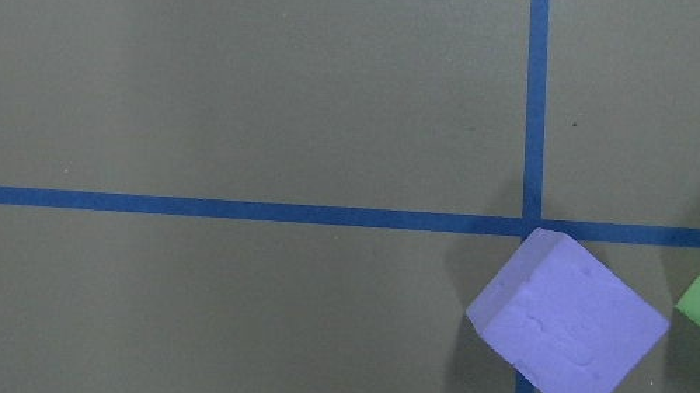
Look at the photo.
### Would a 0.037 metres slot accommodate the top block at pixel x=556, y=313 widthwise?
No

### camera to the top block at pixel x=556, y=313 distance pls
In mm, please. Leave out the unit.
287

